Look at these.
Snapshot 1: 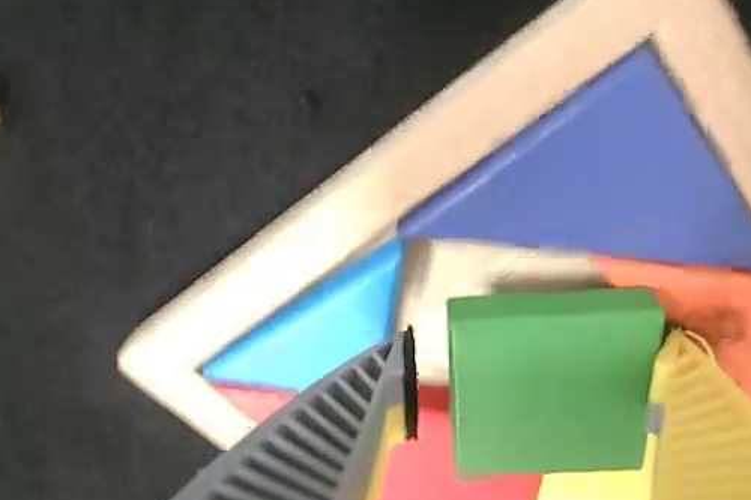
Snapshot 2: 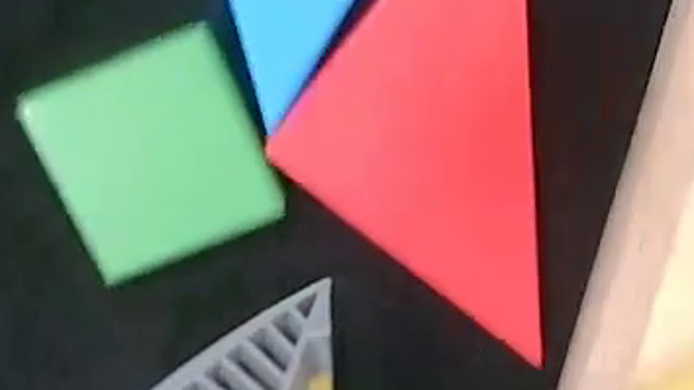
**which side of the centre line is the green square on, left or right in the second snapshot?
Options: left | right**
left

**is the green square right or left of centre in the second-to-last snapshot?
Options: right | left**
right

